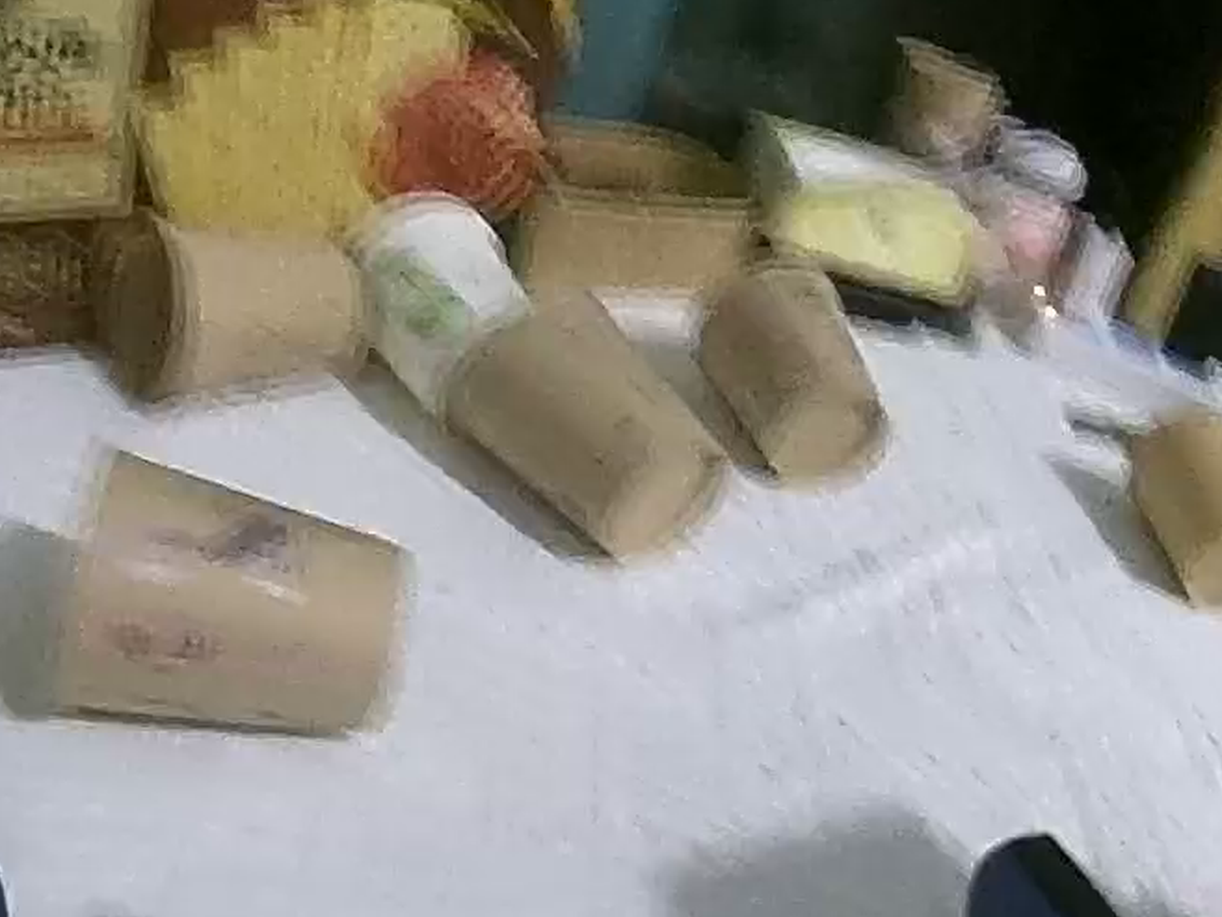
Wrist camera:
### Sliding the plain cup @ (211, 599) straight sideways out of the frame, which way is the shorter trip, left or right?
left

### Which of the image's two halves, left or right, should you print if you want the plain cup @ (211, 599) out of the print?
right

### To drag a selection box from the center of the plain cup @ (211, 599) to the center of the white cup @ (438, 281) in top-origin pixel coordinates, would the y displacement be positive or negative?
negative

### Would the white cup @ (438, 281) need a longer hook than the plain cup @ (211, 599) to pull it in to the camera?
yes

